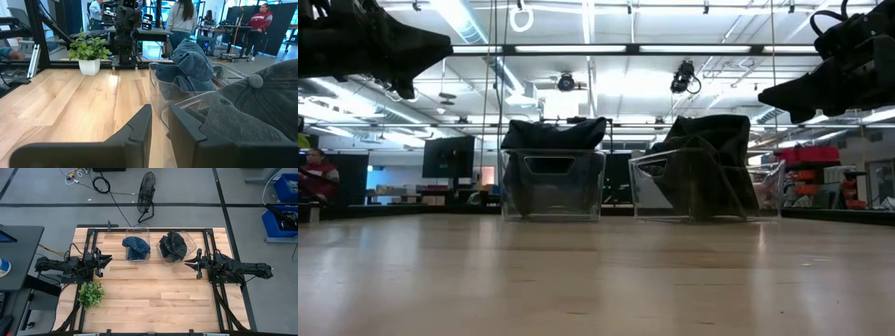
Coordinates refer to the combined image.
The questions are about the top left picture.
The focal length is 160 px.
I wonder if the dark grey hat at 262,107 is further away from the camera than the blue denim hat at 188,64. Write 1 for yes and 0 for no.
0
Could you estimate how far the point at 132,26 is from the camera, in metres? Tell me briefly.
Measured from the camera, the point at 132,26 is 0.557m away.
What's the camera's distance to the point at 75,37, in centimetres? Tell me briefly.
The range from the camera to the point at 75,37 is 64.9cm.
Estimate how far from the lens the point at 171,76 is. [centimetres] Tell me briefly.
The point at 171,76 sits 40.4cm from the camera.
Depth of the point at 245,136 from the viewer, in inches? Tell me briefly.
The point at 245,136 appears at a camera distance of 5.0in.
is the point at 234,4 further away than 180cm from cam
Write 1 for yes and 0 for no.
1
